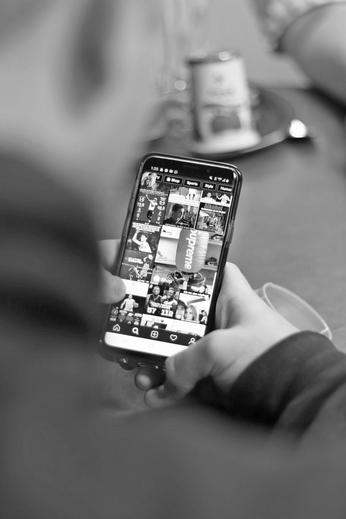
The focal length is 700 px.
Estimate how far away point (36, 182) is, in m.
0.30
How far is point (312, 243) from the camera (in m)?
0.54
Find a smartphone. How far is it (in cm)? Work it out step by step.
Pixel: (170, 258)
Edge pixels: (140, 365), (198, 160)
Size in pixels = √((198 − 140)² + (365 − 160)²) = 213 px
Actual size ≈ 14.5 cm
Distance from the camera = focal length × actual size ÷ size in pixels = 700 × 14.5 ÷ 213 = 47.7 cm
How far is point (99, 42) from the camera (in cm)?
34.6
